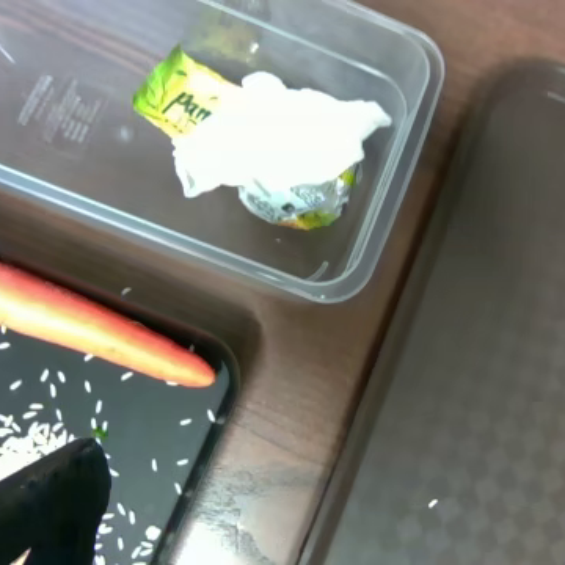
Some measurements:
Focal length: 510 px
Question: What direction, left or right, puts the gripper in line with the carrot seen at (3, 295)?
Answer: left

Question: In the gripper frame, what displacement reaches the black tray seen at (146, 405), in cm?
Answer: left 10.9 cm, then down 10.7 cm, then forward 14.6 cm

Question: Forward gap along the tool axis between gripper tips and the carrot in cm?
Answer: roughly 15.0 cm

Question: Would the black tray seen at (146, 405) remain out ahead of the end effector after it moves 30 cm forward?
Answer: no

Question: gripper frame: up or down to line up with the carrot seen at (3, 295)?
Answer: down

